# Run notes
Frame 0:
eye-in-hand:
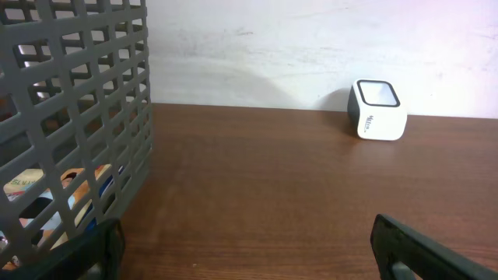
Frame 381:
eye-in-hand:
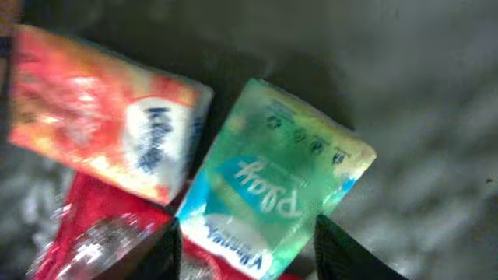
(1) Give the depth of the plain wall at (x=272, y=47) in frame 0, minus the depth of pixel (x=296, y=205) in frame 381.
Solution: 46.5 centimeters
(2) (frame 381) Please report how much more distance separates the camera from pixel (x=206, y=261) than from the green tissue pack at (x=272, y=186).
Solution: roughly 2.3 centimeters
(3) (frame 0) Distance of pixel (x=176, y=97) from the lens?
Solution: roughly 63.5 centimeters
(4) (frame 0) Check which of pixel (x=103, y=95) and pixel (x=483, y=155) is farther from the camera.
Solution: pixel (x=483, y=155)
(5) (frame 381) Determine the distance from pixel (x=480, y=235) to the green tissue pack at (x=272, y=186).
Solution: roughly 10.3 centimeters
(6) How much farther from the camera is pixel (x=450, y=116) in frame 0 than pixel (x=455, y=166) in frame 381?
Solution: 50.8 centimeters
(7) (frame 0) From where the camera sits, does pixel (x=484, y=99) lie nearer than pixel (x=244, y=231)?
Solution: no
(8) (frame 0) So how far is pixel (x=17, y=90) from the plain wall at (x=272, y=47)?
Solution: roughly 49.4 centimeters
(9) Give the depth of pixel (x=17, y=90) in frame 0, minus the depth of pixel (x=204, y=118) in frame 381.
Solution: 2.5 centimeters
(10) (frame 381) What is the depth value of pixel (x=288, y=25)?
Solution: roughly 10.7 centimeters
